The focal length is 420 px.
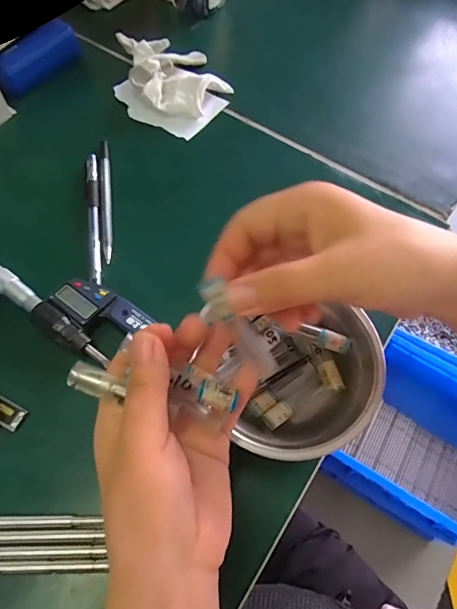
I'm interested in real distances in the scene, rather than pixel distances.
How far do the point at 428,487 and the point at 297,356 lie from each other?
2.290 feet

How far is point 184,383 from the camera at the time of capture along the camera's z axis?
0.213 meters

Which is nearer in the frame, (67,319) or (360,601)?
(67,319)

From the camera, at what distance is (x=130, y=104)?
1.447 feet

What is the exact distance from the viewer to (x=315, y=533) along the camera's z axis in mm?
490

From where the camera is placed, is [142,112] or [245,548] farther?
[142,112]

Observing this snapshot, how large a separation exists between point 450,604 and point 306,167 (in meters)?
0.919

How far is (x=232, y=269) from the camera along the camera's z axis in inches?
8.48

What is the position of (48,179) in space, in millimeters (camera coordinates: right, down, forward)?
(-180, -126, 421)

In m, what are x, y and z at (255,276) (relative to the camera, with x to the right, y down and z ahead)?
(0.012, -0.013, 0.192)

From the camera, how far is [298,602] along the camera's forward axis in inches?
14.24

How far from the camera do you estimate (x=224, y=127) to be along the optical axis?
1.462 ft

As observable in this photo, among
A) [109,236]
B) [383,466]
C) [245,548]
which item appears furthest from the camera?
[383,466]

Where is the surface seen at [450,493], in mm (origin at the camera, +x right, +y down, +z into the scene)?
(435, 370, 824)

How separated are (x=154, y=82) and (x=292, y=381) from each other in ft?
1.079

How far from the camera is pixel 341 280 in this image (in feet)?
0.617

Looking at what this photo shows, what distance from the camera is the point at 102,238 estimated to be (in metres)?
0.371

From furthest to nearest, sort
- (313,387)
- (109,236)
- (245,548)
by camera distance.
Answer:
1. (109,236)
2. (313,387)
3. (245,548)

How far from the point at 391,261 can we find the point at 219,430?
12.5 centimetres

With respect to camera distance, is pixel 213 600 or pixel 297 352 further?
pixel 297 352

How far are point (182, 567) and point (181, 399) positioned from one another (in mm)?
73

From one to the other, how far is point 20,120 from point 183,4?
0.256 m

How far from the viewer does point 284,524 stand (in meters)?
0.284
